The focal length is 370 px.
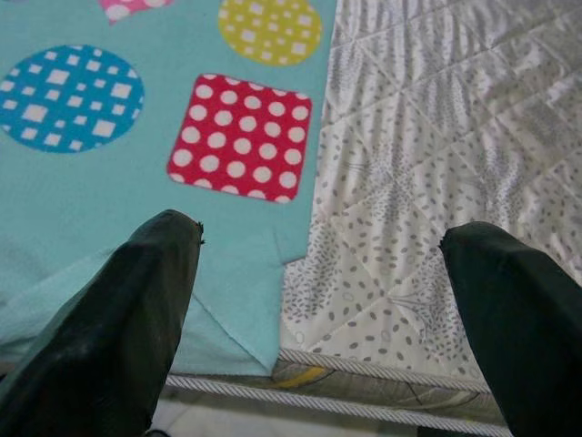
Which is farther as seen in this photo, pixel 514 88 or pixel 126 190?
pixel 514 88

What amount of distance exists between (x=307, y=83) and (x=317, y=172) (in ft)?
0.390

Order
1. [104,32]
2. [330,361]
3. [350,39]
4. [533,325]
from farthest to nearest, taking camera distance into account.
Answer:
[350,39], [104,32], [330,361], [533,325]

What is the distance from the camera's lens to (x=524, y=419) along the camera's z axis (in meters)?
0.071

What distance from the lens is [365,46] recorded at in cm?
49.1

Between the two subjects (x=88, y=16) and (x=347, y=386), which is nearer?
(x=347, y=386)

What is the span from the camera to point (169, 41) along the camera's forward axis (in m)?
0.428

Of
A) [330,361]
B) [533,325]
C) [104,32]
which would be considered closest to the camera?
[533,325]

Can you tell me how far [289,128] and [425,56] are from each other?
0.787 feet

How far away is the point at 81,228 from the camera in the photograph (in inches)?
12.95

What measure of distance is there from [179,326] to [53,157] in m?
0.339

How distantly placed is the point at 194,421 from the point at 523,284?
2.345 feet

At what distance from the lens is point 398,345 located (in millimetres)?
350

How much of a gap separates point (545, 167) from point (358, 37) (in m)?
0.295

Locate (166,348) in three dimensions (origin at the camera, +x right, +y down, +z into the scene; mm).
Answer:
(-27, 28, 79)

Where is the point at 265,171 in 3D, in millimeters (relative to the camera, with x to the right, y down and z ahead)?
(-28, -48, 391)

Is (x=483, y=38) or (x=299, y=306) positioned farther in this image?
(x=483, y=38)

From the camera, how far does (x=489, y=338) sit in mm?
81

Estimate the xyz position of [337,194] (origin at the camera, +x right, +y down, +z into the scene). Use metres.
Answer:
(0.050, -0.024, 0.399)

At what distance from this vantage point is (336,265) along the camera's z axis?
369mm

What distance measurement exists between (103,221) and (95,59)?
0.191 m

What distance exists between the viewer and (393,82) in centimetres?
47.6

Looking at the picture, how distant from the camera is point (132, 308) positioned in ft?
0.202
